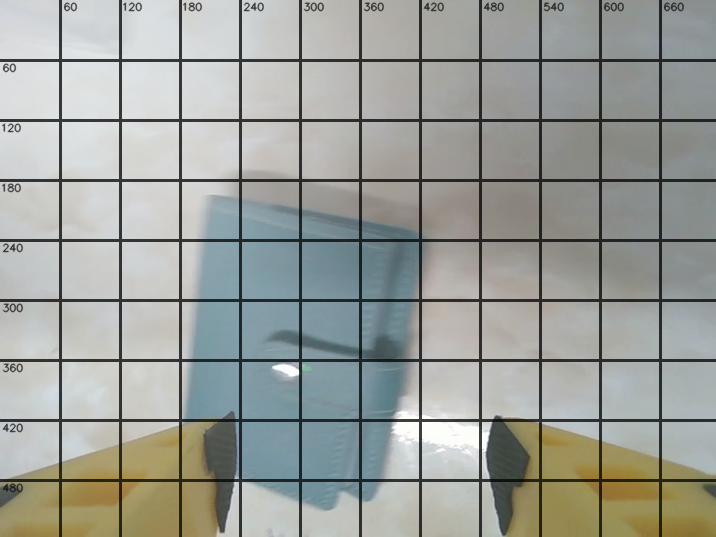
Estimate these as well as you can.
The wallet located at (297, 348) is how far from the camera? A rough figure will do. about 150 millimetres
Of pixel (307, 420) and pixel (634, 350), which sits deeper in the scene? pixel (307, 420)
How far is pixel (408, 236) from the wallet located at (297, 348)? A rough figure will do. about 53 millimetres
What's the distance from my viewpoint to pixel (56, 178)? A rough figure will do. about 198 millimetres
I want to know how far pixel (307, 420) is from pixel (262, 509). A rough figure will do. about 63 millimetres
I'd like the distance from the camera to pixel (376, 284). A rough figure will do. about 143 millimetres
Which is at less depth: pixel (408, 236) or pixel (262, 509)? pixel (408, 236)
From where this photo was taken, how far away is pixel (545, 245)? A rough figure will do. about 140 millimetres
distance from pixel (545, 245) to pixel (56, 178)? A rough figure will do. about 208 millimetres
